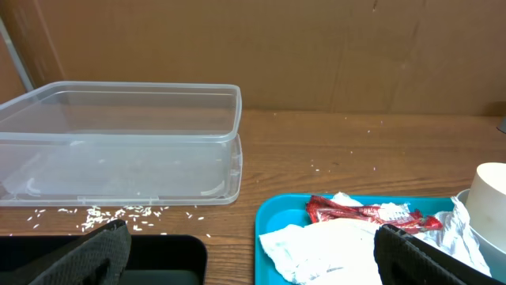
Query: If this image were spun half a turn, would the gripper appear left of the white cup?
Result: No.
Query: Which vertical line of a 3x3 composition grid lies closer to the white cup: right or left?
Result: Right.
